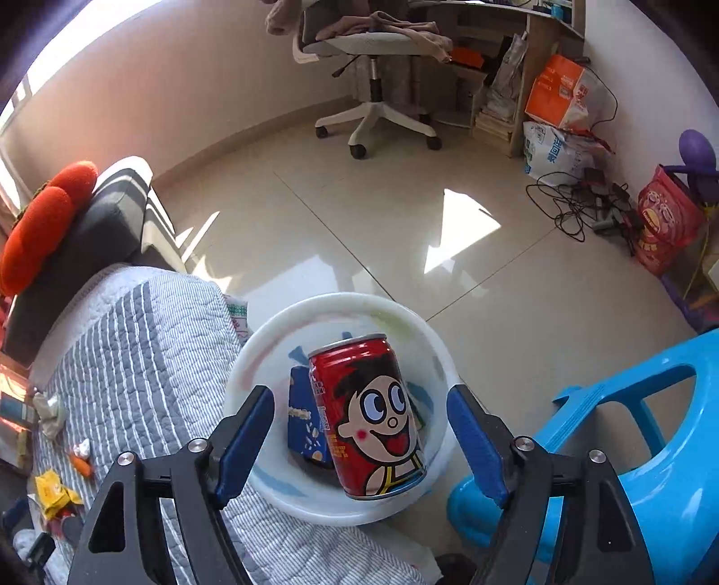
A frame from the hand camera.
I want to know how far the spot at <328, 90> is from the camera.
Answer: Roughly 118.3 centimetres.
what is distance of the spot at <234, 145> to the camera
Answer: Roughly 116.9 centimetres.
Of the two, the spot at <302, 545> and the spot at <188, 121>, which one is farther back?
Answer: The spot at <188, 121>.
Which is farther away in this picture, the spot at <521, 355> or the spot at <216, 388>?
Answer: The spot at <521, 355>.
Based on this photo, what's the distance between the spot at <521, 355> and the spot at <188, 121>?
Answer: Roughly 167.2 centimetres.
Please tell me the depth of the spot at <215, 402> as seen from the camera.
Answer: Roughly 24.0 centimetres.
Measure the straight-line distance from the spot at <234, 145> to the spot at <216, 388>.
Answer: Roughly 145.2 centimetres.
